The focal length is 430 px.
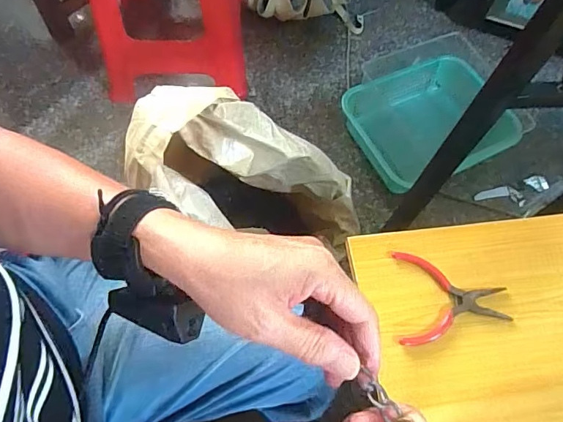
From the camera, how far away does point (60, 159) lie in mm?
321

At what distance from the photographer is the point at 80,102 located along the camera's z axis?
1096 mm

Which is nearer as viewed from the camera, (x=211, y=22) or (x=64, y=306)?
(x=64, y=306)

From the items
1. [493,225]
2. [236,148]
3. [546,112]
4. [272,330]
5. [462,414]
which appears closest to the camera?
[272,330]

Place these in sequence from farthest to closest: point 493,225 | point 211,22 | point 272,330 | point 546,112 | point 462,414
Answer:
point 546,112, point 211,22, point 493,225, point 462,414, point 272,330

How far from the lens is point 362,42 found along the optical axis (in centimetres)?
122.8

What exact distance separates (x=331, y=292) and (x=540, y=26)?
385 millimetres

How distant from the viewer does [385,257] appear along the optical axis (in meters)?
0.45

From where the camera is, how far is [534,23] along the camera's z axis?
43.5 centimetres

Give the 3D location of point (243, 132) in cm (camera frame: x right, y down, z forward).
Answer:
(-4.9, -10.2, 54.6)

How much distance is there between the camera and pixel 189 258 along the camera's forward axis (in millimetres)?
251

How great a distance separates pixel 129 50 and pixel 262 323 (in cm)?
93.3

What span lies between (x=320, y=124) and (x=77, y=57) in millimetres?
740

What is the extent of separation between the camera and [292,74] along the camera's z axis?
116.4 cm

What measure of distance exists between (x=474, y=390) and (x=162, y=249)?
12.67 inches

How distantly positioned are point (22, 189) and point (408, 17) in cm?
126.1

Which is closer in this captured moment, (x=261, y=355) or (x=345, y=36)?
(x=261, y=355)

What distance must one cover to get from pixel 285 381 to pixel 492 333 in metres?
0.21

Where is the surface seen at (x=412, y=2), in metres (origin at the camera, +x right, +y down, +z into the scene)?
(0.411, -0.655, 1.287)

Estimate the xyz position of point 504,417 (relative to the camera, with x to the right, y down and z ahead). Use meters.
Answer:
(0.197, 0.181, 0.406)

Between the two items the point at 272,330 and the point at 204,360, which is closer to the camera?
the point at 272,330

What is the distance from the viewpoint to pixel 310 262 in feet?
0.82

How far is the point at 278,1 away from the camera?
1104 millimetres
